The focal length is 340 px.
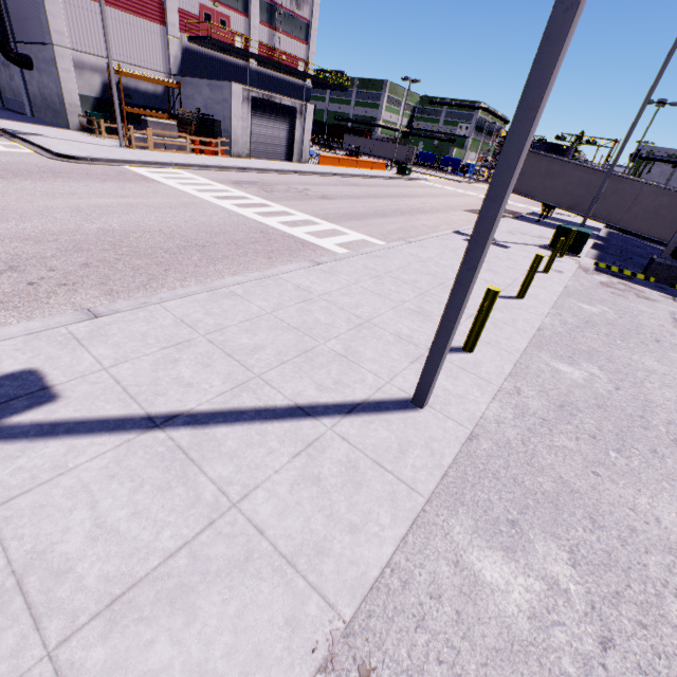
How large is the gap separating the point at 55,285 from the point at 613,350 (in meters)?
11.3

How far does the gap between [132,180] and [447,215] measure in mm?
17300

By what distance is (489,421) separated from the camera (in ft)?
15.3

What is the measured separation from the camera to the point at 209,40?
26.6 m

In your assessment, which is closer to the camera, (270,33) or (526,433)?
(526,433)

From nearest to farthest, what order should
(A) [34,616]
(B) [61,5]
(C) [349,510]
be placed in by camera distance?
(A) [34,616] < (C) [349,510] < (B) [61,5]

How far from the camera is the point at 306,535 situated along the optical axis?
2.81m

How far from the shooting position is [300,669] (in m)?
2.11

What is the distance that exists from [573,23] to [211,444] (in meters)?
4.65

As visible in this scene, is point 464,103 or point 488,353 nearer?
point 488,353

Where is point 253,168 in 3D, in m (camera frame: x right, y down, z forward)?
(-5.98, -11.92, 23.77)

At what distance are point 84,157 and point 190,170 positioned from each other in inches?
201

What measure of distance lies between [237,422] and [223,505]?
0.97 metres

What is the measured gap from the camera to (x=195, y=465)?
319cm

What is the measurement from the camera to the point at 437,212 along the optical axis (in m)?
21.9

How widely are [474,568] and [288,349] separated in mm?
3435

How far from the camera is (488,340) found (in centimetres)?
650

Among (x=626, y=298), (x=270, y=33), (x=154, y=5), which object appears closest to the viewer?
(x=626, y=298)

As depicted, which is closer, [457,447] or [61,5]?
[457,447]

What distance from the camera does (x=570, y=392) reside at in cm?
564

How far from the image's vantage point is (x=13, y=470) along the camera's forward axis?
9.43ft

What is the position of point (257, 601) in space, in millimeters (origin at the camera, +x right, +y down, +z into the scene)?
(-566, 1840, 2369)

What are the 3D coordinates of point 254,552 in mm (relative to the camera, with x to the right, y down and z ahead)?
(-654, 1666, 2633)
